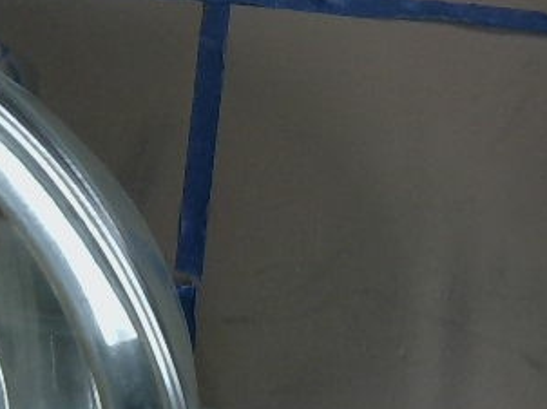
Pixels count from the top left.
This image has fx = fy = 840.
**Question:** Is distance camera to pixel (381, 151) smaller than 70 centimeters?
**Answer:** Yes

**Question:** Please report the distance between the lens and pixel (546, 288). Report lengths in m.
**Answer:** 0.316 meters.

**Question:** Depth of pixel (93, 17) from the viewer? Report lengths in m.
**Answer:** Roughly 0.296 meters from the viewpoint.

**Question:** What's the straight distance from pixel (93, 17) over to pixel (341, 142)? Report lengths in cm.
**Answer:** My estimate is 9.9 centimeters.

